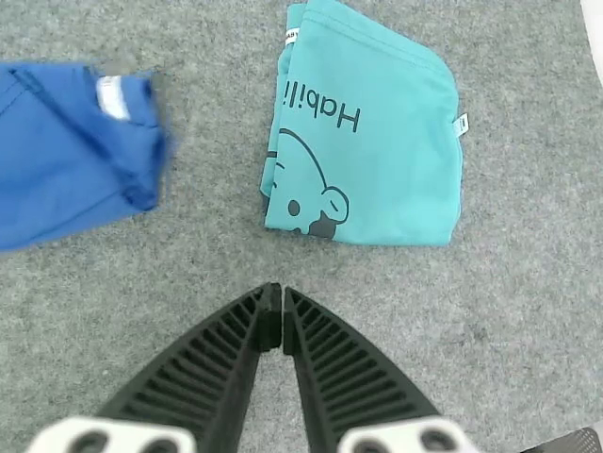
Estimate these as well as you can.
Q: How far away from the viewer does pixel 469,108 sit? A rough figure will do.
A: The depth is 38 centimeters.
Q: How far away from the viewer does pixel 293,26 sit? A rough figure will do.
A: The depth is 32 centimeters.
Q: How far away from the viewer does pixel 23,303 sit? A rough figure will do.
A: The depth is 26 centimeters.
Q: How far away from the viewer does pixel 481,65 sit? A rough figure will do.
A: The depth is 39 centimeters.
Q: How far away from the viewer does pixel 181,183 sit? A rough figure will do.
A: The depth is 30 centimeters.
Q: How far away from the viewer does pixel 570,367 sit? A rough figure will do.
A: The depth is 38 centimeters.
